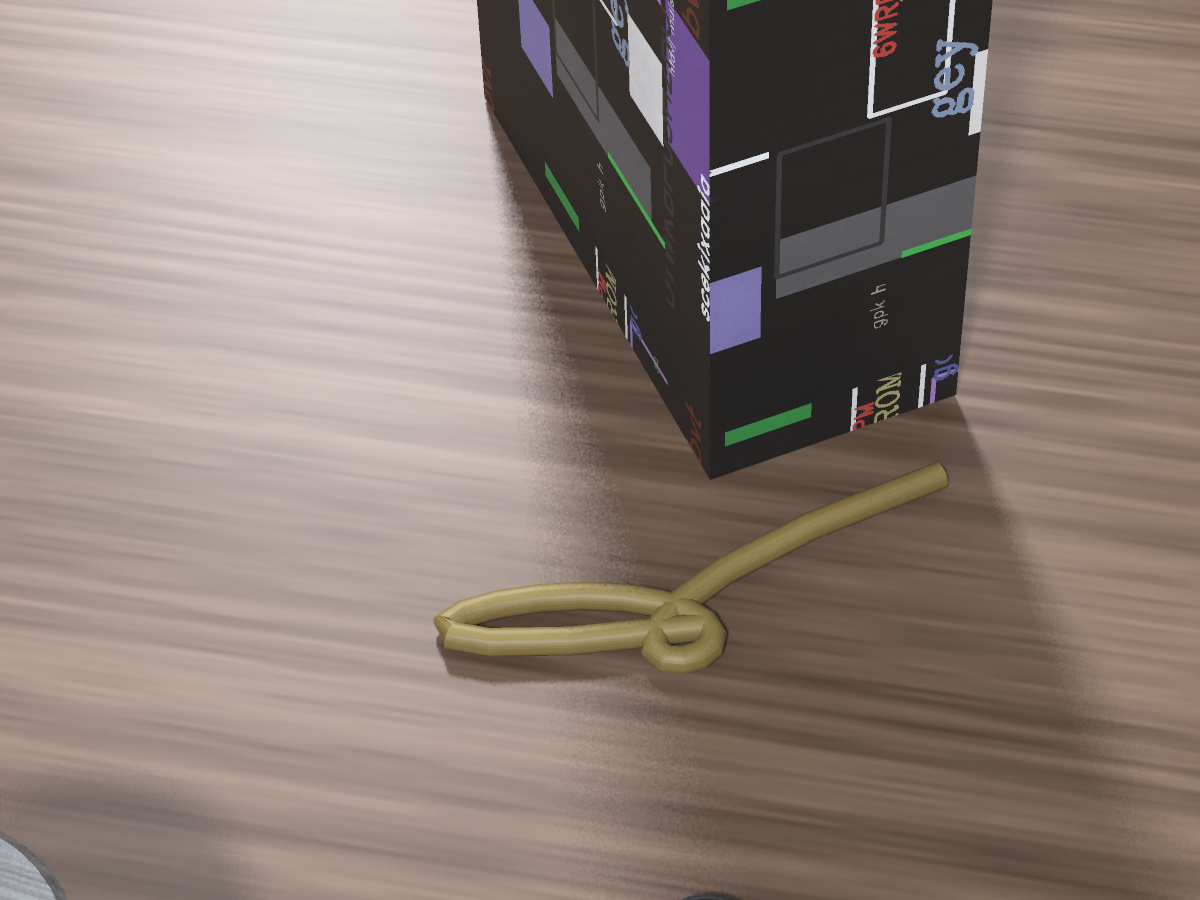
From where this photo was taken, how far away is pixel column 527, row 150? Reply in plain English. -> The distance from the camera to pixel column 527, row 150 is 0.751 metres.
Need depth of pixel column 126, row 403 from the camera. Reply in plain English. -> Pixel column 126, row 403 sits 0.711 metres from the camera.
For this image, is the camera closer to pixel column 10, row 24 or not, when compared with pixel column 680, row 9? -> no
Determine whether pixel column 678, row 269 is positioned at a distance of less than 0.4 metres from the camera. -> no
